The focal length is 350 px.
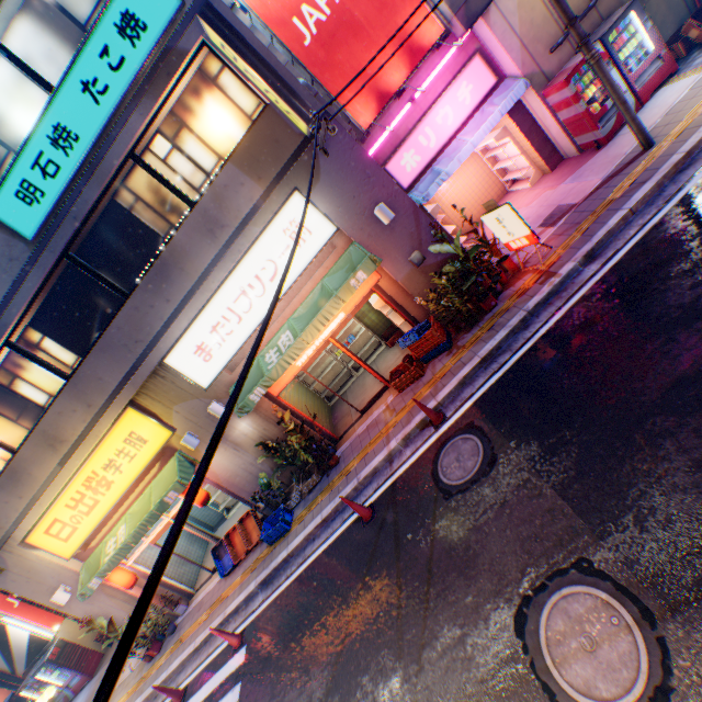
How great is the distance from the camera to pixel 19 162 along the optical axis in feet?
23.5

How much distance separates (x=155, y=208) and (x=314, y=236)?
12.5 ft

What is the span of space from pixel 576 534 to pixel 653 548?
2.58 feet

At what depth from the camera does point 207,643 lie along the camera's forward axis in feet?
31.8

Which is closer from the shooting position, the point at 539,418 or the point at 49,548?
the point at 539,418

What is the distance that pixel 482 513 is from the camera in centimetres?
562

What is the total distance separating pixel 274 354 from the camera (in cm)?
892

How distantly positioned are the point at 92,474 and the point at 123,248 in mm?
6346

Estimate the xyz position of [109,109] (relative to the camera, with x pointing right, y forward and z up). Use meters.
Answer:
(-4.85, 7.04, 4.85)

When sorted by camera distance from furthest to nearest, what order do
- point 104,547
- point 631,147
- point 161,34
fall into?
point 104,547 → point 631,147 → point 161,34

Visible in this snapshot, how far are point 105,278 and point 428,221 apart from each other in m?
7.80

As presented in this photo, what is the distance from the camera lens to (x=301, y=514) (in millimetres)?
9688

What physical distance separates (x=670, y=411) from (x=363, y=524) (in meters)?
5.81

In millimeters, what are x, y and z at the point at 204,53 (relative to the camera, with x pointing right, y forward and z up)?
(-3060, 7336, 6224)

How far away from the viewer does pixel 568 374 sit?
5996 mm

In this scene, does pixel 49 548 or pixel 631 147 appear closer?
pixel 631 147

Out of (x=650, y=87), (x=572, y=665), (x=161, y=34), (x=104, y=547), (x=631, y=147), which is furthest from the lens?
(x=104, y=547)

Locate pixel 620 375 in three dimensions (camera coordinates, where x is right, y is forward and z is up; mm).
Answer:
(4040, 5266, -370)

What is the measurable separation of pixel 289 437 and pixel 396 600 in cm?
541

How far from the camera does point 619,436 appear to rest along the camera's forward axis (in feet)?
15.6

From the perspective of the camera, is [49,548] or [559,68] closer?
[559,68]

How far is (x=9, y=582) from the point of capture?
10.6 metres

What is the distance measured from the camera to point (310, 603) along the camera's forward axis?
7453 mm
